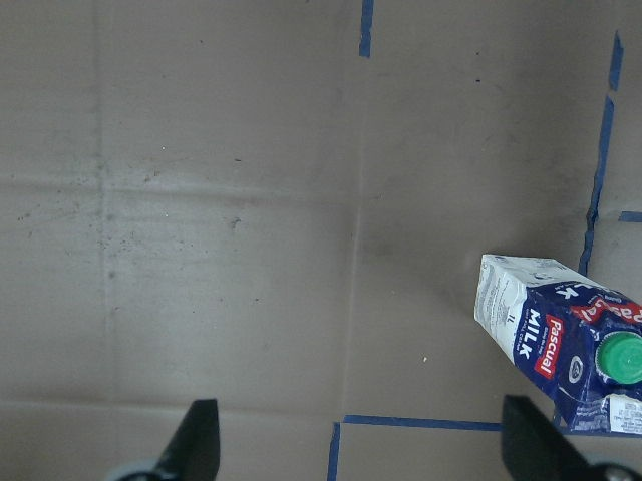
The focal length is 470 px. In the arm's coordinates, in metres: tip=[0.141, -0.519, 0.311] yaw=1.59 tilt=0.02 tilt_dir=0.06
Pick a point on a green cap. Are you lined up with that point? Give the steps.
Green cap: pixel (618, 356)
Spot straight below the gripper: (337, 261)
Offset right in the picture: about 0.168 m
Offset up in the picture: about -0.031 m
Picture right, in the arm's axes = (cos(yaw), sin(yaw)) = (cos(1.59), sin(1.59)) = (-0.019, 1.000)
Picture up, in the arm's axes = (-sin(yaw), cos(yaw)) = (-1.000, -0.019)
Move = offset right * picture right + offset up * picture up = 0.168 * (-0.019, 1.000) + (-0.031) * (-1.000, -0.019) = (0.028, 0.169) m
Goal = tip + move = (0.141, -0.519) + (0.028, 0.169) = (0.169, -0.350) m
Length of the move = sqrt(0.028^2 + 0.169^2) = 0.171 m
Lined up (within 0.02 m)? 0.171 >= 0.02, so no
